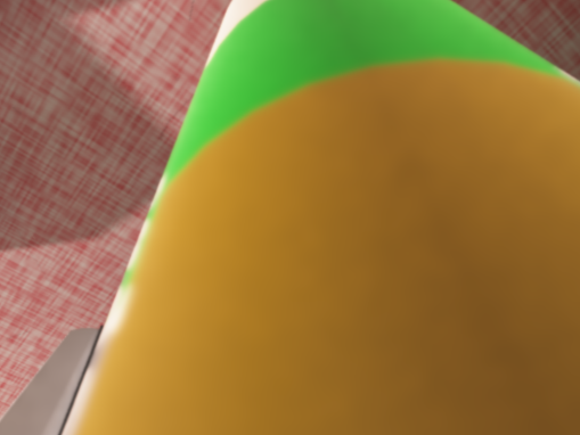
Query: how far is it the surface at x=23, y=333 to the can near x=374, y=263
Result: About 20.6 cm.
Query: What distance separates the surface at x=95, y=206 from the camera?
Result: About 15.7 cm.
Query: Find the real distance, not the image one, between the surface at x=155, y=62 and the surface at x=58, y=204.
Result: About 5.9 cm.
